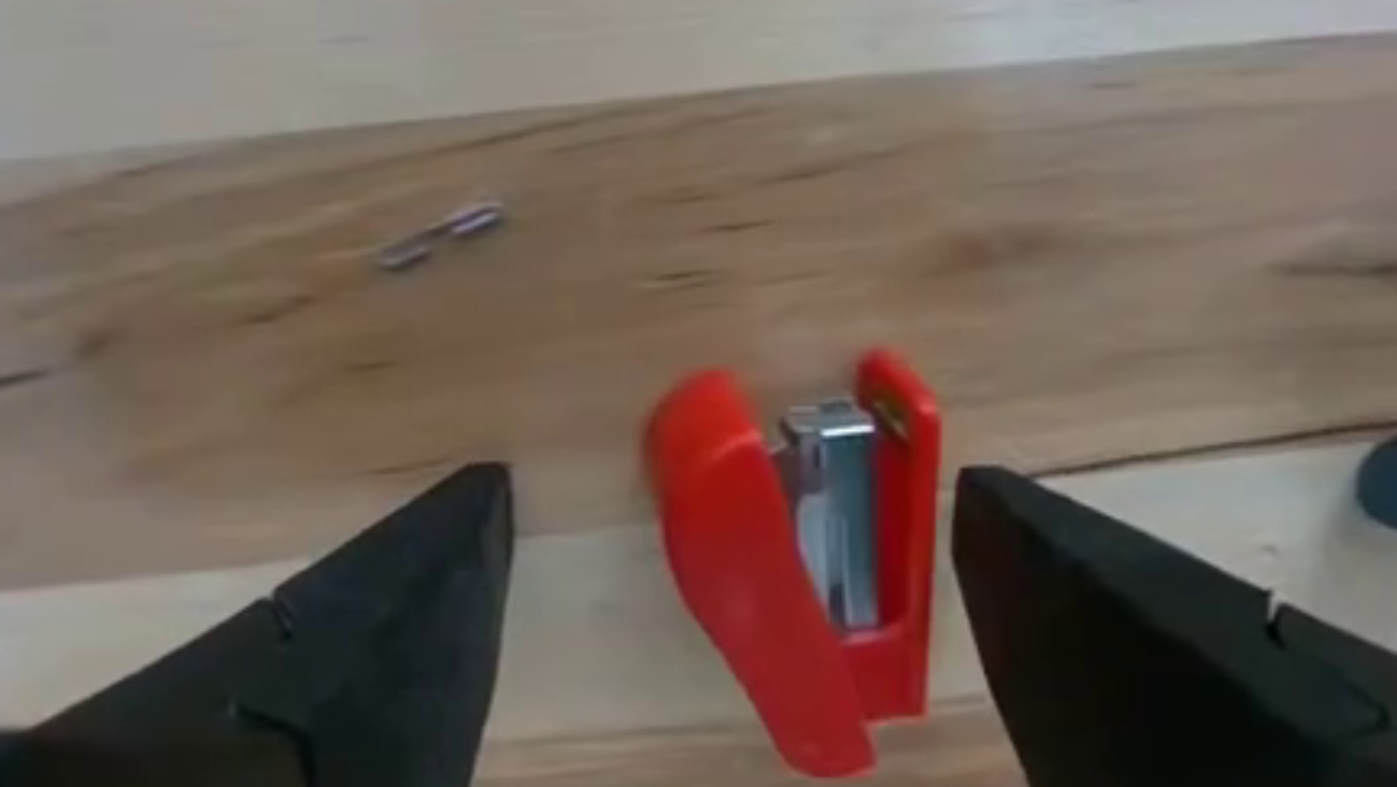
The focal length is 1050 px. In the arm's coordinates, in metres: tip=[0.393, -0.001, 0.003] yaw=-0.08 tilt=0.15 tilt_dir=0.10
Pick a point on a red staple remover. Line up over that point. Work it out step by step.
Red staple remover: at (804, 549)
Spot straight below the gripper: (729, 517)
Gap right in the picture ≈ 0.003 m
Gap up in the picture ≈ 0.004 m
Picture right, in the arm's axes = (cos(yaw), sin(yaw)) = (cos(-0.08), sin(-0.08)) = (0.997, -0.080)
Picture up, in the arm's axes = (-sin(yaw), cos(yaw)) = (0.080, 0.997)
Move = gap right · picture right + gap up · picture up = 0.003 · (0.997, -0.080) + 0.004 · (0.080, 0.997) = (0.003, 0.004) m
Target = tip + move = (0.393, -0.001) + (0.003, 0.004) = (0.396, 0.003) m
Distance to move = √(0.003² + 0.004²) = 0.005 m
Lined up before moving (within 0.02 m)? 0.005 < 0.02, so yes
